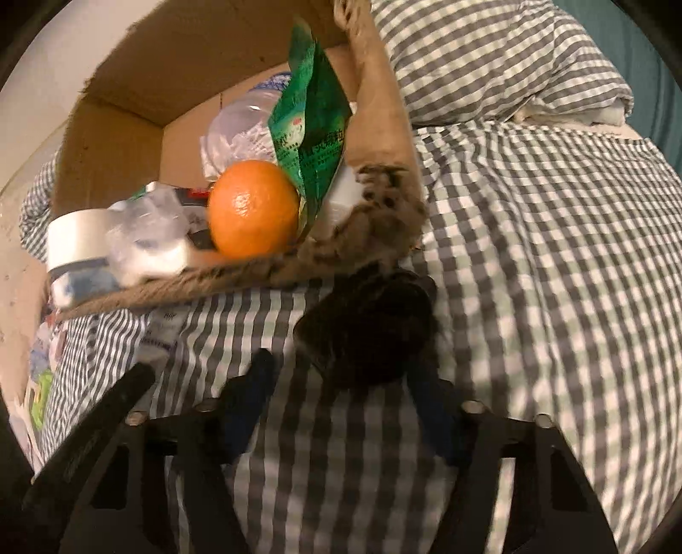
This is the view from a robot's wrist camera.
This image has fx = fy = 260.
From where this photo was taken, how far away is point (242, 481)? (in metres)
Close to 0.121 metres.
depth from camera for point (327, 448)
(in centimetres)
Approximately 12.1 centimetres.
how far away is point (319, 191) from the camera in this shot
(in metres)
I'd say 0.093 metres.
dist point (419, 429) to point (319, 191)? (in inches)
Roughly 4.7 inches in a straight line.
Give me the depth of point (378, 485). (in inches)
About 4.1 inches from the camera.
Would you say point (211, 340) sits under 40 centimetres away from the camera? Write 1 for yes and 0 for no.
1
